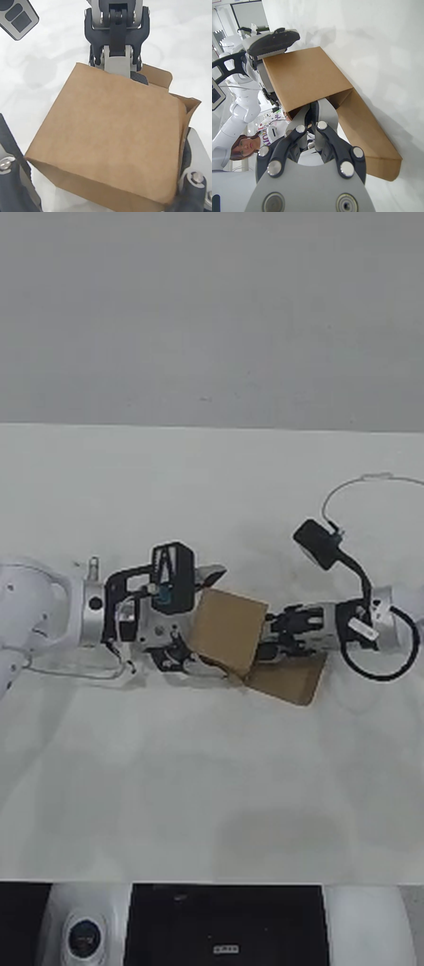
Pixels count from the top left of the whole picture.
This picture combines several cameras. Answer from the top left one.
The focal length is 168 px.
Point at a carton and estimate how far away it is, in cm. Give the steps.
Pixel: (110, 128)
Edges: (53, 104), (179, 158)
Apparent span = sqrt((179 - 53)^2 + (158 - 104)^2) = 137 px
Real span: about 8.3 cm
Distance = focal length * real span / apparent span = 168 * 8.3 / 137 = 10.2 cm
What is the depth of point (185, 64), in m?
0.25
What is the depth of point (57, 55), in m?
0.25
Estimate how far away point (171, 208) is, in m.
0.07
